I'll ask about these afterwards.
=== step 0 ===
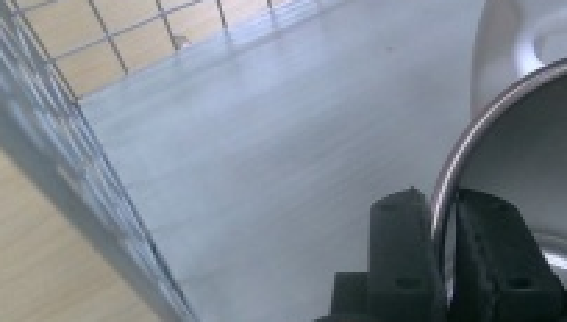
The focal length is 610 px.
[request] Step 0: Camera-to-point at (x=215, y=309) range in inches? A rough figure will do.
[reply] Approximately 9 inches.
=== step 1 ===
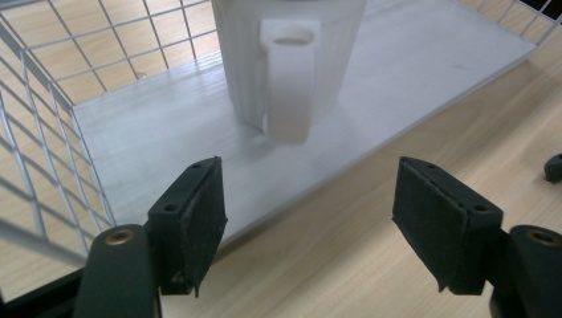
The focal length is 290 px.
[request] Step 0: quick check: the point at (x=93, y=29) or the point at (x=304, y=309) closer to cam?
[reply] The point at (x=304, y=309).
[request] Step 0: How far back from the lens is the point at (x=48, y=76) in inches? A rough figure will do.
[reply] Approximately 11 inches.
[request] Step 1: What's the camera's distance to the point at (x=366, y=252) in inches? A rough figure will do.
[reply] Approximately 7 inches.
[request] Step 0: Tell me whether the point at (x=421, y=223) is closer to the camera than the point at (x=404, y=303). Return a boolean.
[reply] False
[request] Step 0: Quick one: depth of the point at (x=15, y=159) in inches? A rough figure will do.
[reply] Approximately 4 inches.
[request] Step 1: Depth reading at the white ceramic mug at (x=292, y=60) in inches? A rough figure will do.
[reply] Approximately 4 inches.
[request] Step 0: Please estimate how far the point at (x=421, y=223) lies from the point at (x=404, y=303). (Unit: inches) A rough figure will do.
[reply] Approximately 1 inch.
